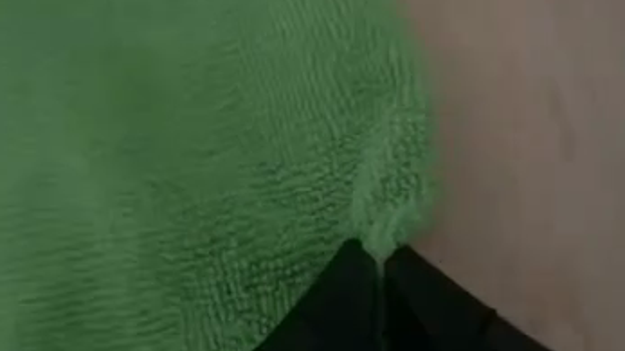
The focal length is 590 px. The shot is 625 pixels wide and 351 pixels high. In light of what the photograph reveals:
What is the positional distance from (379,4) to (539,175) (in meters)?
0.05

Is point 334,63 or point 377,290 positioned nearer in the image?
point 377,290

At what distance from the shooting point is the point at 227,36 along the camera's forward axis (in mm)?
114

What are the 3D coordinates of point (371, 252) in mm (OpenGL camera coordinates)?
(10, -13, -101)

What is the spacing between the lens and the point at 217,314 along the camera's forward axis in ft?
0.35

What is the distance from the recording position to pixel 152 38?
4.48 inches

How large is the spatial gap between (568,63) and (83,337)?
10.8 centimetres

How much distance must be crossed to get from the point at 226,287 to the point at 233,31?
4.9 centimetres

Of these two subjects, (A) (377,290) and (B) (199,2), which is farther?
(B) (199,2)

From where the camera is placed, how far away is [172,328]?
0.11m

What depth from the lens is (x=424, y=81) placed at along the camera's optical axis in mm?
115

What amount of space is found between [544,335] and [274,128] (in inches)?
2.57

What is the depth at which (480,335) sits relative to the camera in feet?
0.22

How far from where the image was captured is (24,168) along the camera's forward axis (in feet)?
0.36

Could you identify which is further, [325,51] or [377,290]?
[325,51]

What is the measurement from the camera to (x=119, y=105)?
112mm

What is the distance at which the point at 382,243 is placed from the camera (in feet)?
0.36

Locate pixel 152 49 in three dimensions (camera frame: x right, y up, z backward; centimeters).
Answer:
(-3.1, 2.4, -11.3)

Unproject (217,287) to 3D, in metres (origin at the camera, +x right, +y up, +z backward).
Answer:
(-0.018, -0.021, -0.108)

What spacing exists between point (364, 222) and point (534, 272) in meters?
0.04

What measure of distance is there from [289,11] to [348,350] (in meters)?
0.07
